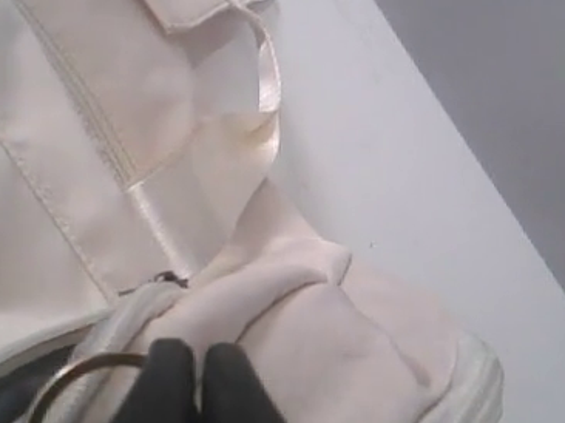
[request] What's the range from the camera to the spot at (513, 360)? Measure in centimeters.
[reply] Estimated at 49.7 cm.
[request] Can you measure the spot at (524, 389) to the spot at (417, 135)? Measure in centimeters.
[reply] 17.3 cm or so.
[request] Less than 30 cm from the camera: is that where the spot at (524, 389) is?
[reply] no
